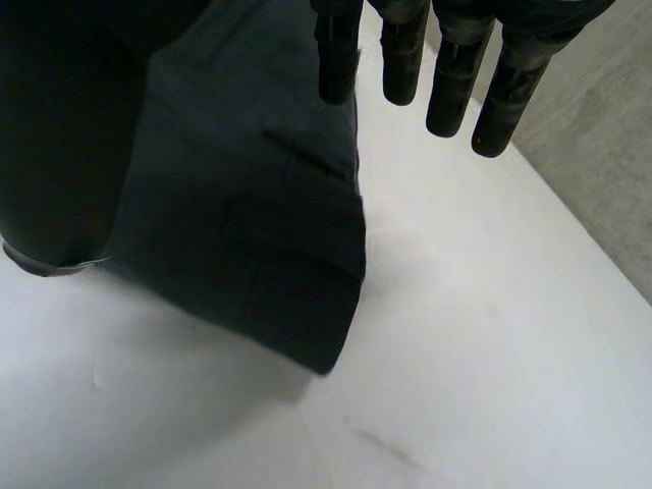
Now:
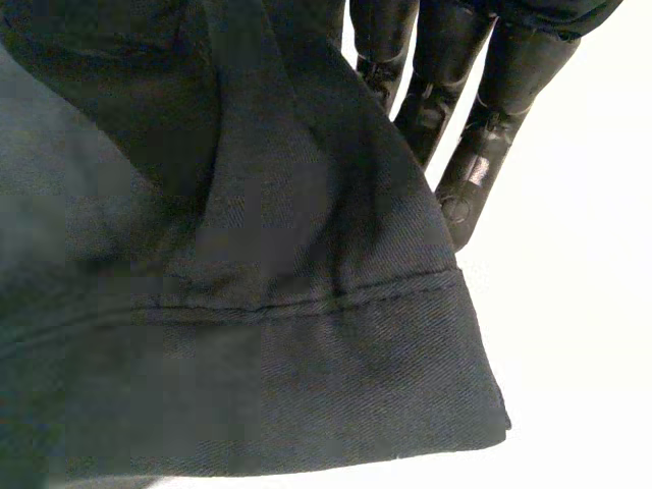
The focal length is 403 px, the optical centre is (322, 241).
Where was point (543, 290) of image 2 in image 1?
out of view
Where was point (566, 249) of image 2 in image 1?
out of view
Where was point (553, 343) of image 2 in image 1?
out of view
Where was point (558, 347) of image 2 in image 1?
out of view
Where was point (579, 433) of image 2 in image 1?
out of view
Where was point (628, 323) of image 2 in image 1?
out of view
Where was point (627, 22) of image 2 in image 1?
out of view
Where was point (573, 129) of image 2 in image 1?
out of view
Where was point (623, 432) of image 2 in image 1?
out of view
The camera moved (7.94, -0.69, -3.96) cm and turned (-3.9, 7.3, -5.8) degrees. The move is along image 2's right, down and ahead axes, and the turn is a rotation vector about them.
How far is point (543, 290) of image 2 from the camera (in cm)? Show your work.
Same point in image 1: out of view, so can't triangulate
Depth: about 57.4 cm
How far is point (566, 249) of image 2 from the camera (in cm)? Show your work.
Same point in image 1: out of view, so can't triangulate
Depth: about 54.9 cm
